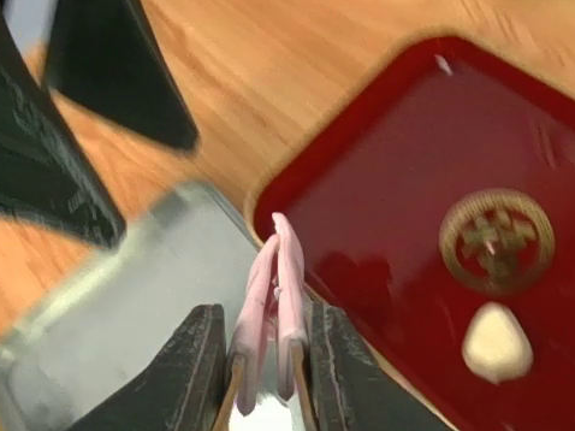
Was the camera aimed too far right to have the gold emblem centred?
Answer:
No.
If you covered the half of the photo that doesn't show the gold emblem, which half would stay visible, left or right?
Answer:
Right.
